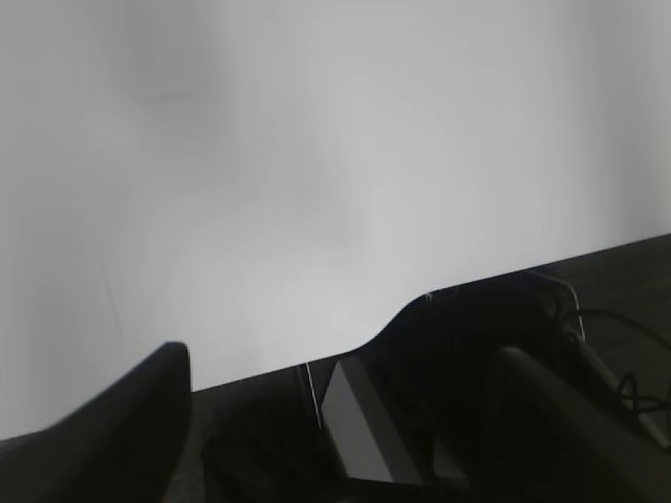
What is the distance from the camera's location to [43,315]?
0.30 meters

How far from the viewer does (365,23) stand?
0.32m

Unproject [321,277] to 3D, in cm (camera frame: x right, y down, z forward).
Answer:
(-0.9, 2.6, 31.6)

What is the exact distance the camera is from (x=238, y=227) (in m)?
0.31

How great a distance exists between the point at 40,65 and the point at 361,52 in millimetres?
186

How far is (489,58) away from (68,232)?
274 mm

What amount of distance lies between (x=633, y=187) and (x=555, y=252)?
67mm

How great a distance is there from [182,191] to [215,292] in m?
0.06

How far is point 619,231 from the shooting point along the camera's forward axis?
33.5cm

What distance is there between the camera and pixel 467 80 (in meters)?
0.32

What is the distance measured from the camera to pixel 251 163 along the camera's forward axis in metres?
0.31

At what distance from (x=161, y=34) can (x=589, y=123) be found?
269mm

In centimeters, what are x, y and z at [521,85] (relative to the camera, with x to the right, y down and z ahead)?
(11.7, -9.4, 32.6)

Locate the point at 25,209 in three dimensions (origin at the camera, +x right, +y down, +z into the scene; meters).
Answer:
(-0.178, -0.015, 0.299)

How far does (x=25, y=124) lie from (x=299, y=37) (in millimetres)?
166

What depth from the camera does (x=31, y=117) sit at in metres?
0.30

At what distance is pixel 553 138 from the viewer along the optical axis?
1.079 feet

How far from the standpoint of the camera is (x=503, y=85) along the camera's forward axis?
0.33m
